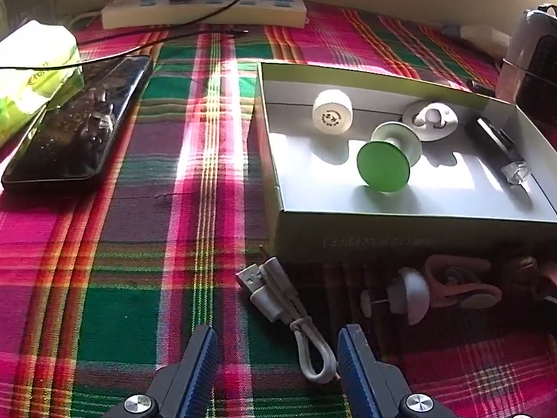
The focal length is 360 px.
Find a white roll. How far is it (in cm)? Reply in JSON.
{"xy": [333, 114], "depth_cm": 22.6}
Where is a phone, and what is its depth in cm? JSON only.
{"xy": [65, 148], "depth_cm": 19.4}
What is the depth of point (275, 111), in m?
0.25
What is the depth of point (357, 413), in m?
0.09
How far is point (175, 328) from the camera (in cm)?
14.7
